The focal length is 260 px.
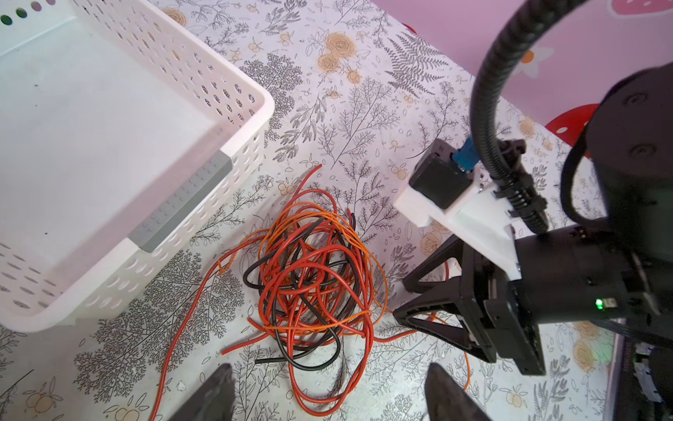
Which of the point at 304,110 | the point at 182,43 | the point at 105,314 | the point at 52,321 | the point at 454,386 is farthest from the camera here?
the point at 304,110

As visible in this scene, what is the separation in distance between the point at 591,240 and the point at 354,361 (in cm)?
19.3

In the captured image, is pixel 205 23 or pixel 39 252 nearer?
pixel 39 252

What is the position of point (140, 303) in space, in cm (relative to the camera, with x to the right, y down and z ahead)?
(-16.7, 7.5, 21.4)

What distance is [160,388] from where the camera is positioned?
19.5 centimetres

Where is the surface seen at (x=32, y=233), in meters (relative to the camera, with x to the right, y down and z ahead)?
(-0.257, 0.018, 0.214)

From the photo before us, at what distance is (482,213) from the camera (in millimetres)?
155

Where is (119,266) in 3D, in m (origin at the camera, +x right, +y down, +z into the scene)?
(-0.129, 0.031, 0.150)

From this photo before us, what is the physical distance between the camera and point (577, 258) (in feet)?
0.507

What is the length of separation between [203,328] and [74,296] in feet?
0.321

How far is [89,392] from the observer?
0.185 metres

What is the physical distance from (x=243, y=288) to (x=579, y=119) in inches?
22.10

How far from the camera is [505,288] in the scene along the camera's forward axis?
0.525 ft

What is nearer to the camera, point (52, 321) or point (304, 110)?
point (52, 321)

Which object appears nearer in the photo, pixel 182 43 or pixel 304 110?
pixel 182 43

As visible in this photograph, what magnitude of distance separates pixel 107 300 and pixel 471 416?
0.229 m

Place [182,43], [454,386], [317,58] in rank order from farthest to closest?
[317,58] > [182,43] > [454,386]

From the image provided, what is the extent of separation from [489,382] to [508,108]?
362 millimetres

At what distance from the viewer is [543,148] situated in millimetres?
398

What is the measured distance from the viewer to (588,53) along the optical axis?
1.265 feet

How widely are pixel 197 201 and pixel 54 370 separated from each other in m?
0.165

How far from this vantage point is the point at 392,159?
0.330 meters

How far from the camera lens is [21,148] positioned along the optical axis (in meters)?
0.237
